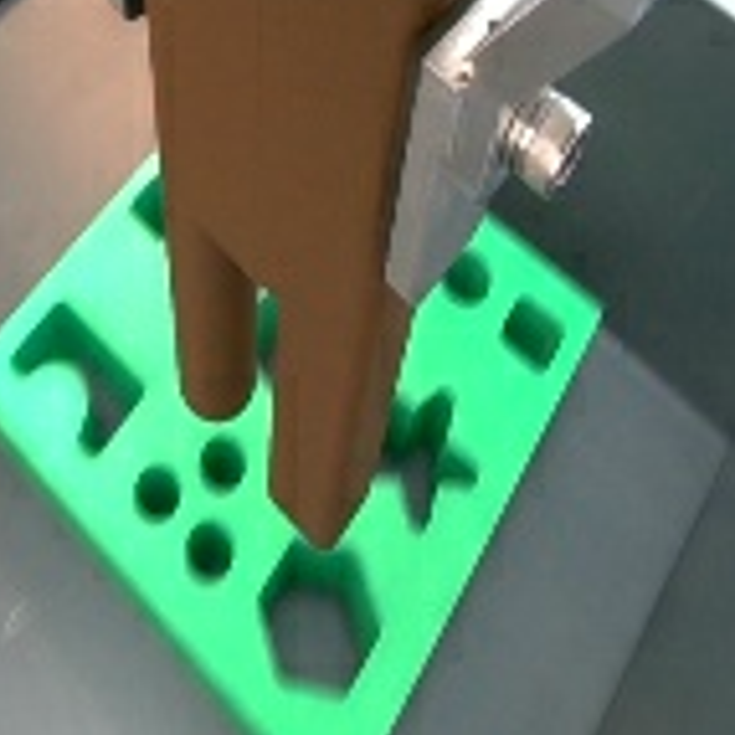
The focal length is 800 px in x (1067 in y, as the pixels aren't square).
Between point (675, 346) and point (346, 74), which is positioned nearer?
point (346, 74)

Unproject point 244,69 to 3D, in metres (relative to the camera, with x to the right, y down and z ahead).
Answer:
(-0.020, -0.037, 0.129)

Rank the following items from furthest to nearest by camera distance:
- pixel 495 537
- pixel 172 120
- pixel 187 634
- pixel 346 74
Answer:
pixel 495 537
pixel 187 634
pixel 172 120
pixel 346 74

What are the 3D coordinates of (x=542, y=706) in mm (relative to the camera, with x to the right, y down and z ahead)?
(80, 119, 409)

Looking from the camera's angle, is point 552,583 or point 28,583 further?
point 552,583

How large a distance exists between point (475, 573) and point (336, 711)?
4.35 inches

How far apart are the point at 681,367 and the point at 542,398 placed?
0.106 metres

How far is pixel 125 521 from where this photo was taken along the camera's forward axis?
1.165ft

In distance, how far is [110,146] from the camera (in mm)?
485

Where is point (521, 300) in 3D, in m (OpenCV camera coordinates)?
(0.078, -0.027, 0.431)

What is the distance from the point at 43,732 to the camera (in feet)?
1.201

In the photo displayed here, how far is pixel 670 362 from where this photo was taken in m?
0.472

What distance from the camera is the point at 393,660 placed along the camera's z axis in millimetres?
353

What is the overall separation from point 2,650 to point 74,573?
4.2cm

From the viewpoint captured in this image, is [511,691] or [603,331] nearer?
[511,691]

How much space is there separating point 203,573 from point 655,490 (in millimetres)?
241

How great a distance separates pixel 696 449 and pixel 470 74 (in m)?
0.405

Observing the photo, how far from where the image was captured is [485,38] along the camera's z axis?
10.3 cm

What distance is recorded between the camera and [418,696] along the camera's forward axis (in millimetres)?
401

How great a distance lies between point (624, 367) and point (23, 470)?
33.4 centimetres

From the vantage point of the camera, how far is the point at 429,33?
105 millimetres

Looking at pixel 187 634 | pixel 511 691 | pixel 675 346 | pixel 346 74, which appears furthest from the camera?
pixel 675 346

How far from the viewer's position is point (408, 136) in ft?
0.382
